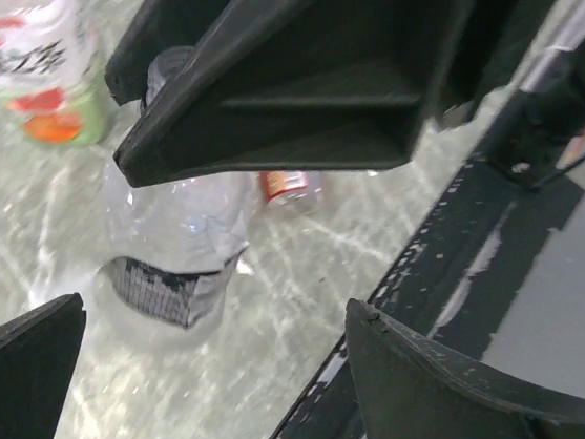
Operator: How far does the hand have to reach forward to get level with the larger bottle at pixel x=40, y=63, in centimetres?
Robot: The larger bottle at pixel x=40, y=63: 23.5 cm.
